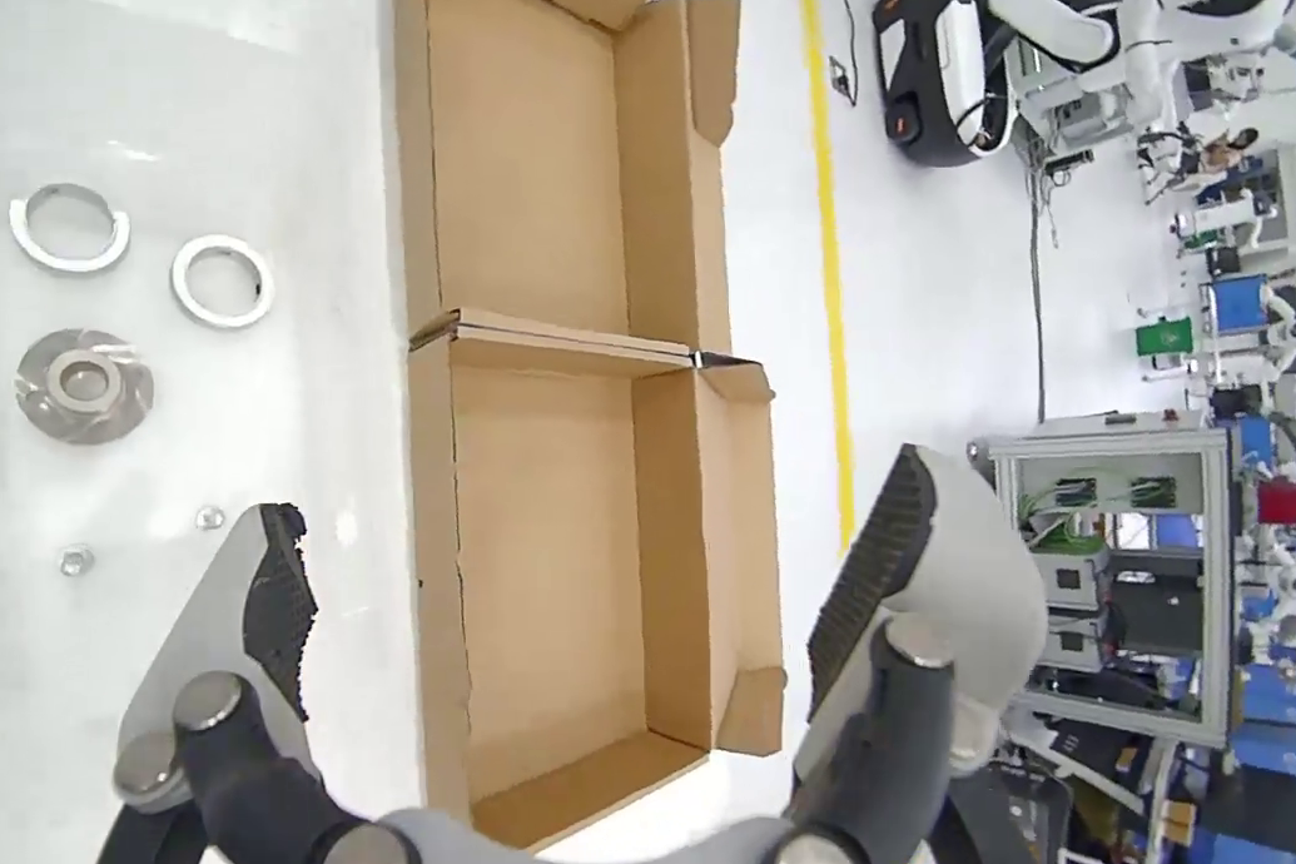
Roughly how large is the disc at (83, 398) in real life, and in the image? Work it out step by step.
Real span ≈ 5.7 cm
Opposite edges: (83, 329), (83, 446)
Apparent span = 446 - 329 = 117 px
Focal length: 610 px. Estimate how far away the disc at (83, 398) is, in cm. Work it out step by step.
Depth = focal length × real span / apparent span = 610 × 5.7 / 117 = 29.7 cm
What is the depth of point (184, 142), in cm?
32.1
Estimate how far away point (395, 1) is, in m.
0.38
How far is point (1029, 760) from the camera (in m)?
2.57
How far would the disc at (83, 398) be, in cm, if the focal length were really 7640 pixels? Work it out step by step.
Depth = focal length × real span / apparent span = 7640 × 5.7 / 117 = 372.2 cm
